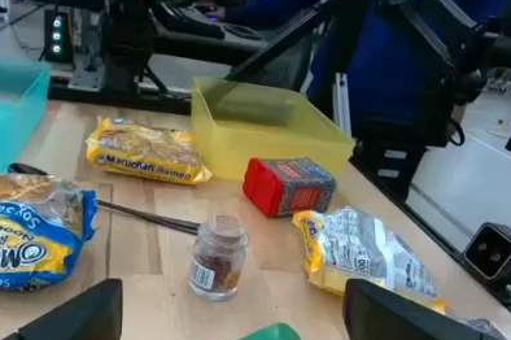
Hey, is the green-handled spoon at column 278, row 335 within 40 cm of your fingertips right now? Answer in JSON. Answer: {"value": true}
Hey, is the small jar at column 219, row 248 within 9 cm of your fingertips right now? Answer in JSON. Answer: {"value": false}
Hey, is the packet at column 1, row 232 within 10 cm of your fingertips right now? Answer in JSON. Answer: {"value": false}
